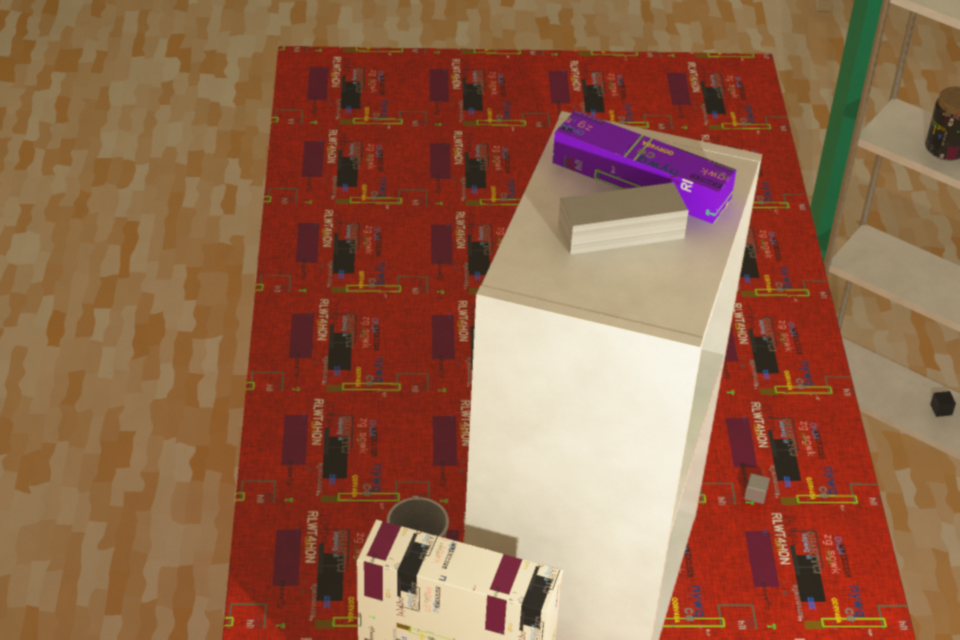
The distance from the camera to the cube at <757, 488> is 224 cm.
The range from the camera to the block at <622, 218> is 171 cm.
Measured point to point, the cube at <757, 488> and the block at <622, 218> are 64 cm apart.
